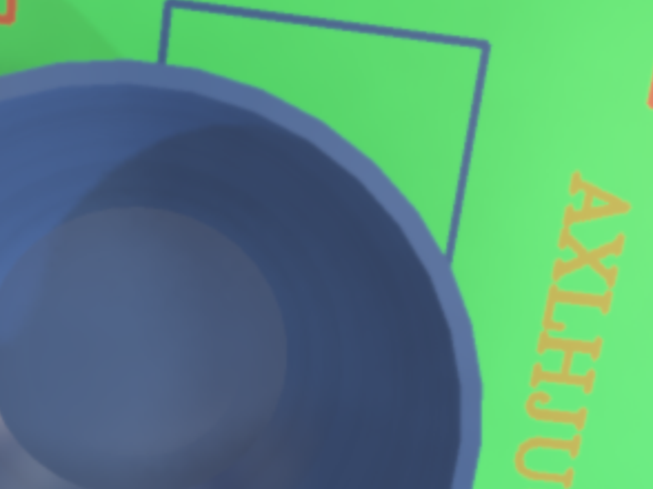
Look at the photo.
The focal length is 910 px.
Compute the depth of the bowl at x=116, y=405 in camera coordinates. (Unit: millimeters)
156 mm.

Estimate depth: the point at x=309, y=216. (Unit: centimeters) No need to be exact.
14 cm.

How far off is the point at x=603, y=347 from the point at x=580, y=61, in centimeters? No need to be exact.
5 cm.

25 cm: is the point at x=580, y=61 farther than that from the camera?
Nope.

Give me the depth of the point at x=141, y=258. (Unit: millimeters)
152 mm.

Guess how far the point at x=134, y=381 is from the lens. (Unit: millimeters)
156 mm.

